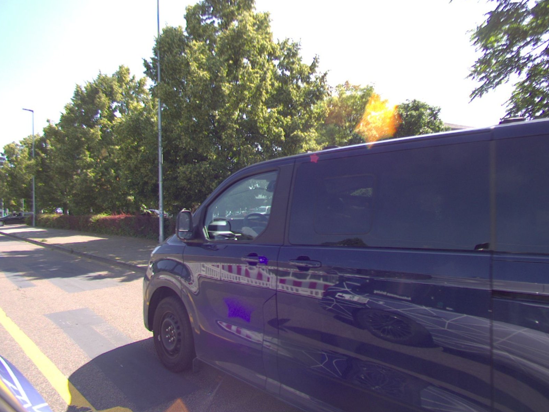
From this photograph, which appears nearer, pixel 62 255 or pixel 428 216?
pixel 428 216

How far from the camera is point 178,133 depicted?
13.8 m

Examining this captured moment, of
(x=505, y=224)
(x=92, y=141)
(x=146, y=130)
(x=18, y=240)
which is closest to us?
(x=505, y=224)

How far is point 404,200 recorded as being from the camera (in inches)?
70.8

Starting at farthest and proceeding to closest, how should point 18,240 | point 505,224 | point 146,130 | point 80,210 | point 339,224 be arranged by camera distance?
1. point 80,210
2. point 18,240
3. point 146,130
4. point 339,224
5. point 505,224

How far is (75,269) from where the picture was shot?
928cm

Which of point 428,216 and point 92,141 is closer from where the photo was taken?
point 428,216

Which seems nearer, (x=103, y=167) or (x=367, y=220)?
(x=367, y=220)

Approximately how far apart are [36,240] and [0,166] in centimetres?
3379

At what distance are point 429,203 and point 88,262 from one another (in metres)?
11.3

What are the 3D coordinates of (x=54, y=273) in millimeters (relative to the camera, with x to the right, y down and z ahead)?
(-5504, 1634, 8809)

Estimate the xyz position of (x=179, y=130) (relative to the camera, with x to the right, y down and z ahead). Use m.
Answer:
(-3.24, -2.54, 11.95)

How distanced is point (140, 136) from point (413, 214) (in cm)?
1603

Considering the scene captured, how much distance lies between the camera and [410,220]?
1.76 metres

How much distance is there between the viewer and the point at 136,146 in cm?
1592

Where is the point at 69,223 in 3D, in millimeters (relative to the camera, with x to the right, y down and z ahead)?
(-13901, 1130, 23860)

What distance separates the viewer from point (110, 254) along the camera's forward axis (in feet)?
38.6

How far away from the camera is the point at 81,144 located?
76.0 feet

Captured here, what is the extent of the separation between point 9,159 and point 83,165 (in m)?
32.0

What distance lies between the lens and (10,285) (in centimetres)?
729

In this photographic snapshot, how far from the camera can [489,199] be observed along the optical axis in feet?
4.96

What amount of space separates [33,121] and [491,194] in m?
38.6

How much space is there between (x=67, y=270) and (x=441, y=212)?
9945 mm
